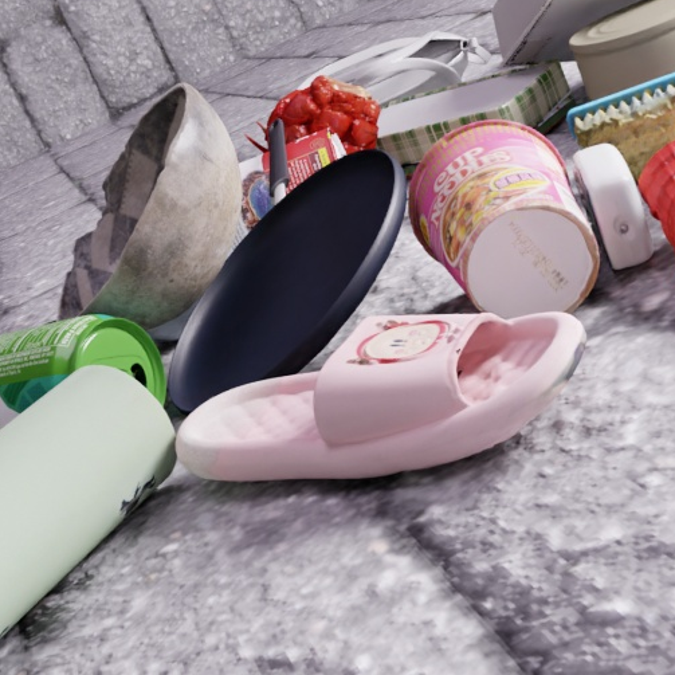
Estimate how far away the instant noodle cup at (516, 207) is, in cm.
67.5
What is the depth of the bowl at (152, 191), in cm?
81.4
